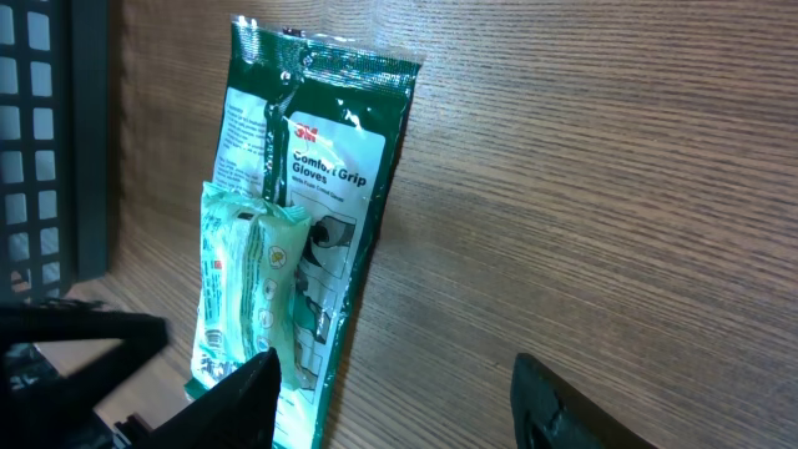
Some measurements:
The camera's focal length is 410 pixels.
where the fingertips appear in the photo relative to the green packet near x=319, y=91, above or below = below
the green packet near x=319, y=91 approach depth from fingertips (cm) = 17
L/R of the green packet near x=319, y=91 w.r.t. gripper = left
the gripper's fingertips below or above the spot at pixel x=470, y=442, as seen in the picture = above
